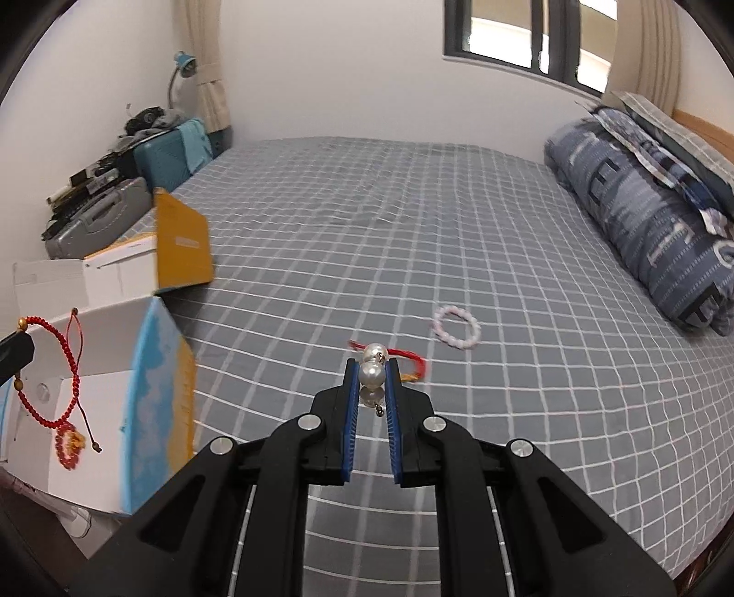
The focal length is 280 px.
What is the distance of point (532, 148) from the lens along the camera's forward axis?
92.1cm

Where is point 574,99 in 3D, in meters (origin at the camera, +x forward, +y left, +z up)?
(0.705, -0.801, 0.806)

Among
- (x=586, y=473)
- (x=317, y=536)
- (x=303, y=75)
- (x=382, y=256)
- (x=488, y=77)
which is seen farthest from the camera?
(x=303, y=75)

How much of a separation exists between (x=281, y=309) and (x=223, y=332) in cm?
9.5

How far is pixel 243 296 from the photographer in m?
0.42

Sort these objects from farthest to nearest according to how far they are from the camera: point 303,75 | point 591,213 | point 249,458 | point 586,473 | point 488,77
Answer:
point 303,75, point 488,77, point 591,213, point 586,473, point 249,458

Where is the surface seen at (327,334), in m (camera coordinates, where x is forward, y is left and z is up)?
(0.371, 0.064, -0.046)

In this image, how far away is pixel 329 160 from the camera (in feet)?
2.98

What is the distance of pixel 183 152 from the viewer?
84.7 centimetres

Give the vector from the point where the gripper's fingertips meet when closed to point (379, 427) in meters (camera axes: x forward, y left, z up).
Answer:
(0.145, -0.003, -0.096)

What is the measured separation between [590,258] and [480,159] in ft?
1.85

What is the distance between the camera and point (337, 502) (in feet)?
0.70

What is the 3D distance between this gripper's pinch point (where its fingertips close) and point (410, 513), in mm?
180

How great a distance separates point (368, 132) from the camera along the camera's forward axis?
1021 mm

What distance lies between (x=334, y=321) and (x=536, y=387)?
0.939 feet

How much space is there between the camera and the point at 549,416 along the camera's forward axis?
27.1 centimetres

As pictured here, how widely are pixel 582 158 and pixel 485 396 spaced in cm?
87.5

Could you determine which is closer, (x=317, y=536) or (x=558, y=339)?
(x=317, y=536)

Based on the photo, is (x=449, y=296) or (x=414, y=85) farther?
(x=414, y=85)

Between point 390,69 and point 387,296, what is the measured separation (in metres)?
0.96

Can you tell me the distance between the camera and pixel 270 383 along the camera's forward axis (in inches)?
12.16

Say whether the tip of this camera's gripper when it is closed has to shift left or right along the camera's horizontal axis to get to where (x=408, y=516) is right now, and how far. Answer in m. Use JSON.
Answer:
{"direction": "right", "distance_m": 0.029}

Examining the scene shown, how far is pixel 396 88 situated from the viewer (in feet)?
2.88

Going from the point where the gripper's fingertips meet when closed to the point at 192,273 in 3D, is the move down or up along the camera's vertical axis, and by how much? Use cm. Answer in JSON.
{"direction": "up", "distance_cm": 7.5}

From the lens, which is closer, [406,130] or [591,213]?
[591,213]

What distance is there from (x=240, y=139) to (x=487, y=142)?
3.677 ft

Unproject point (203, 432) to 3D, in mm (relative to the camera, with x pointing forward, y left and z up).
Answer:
(253, 196, -152)
